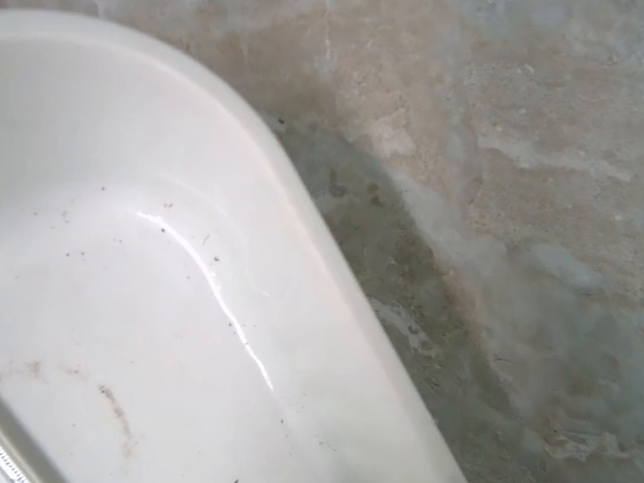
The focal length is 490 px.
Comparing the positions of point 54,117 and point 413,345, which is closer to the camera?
point 54,117

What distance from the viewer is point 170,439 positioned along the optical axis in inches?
5.50

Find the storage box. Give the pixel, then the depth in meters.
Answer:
[54, 40], 0.110 meters

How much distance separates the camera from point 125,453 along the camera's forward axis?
0.135 m

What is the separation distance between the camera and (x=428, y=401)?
173 mm

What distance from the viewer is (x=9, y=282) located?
136 millimetres

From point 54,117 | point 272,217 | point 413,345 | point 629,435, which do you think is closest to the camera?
point 272,217

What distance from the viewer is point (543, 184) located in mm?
209

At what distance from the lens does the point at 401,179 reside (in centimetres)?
18.9

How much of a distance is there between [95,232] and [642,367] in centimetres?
21.7

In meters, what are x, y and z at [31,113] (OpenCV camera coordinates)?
(-0.072, -0.029, 0.126)

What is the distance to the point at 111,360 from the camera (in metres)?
0.139

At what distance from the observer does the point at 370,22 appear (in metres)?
0.196

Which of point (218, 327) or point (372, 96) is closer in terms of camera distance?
point (218, 327)

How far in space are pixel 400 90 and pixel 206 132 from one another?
0.103 meters

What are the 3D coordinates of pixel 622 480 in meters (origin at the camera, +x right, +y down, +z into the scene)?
(0.122, 0.091, 0.193)

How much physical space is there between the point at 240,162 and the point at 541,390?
0.487 ft

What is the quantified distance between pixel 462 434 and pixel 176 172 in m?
0.129
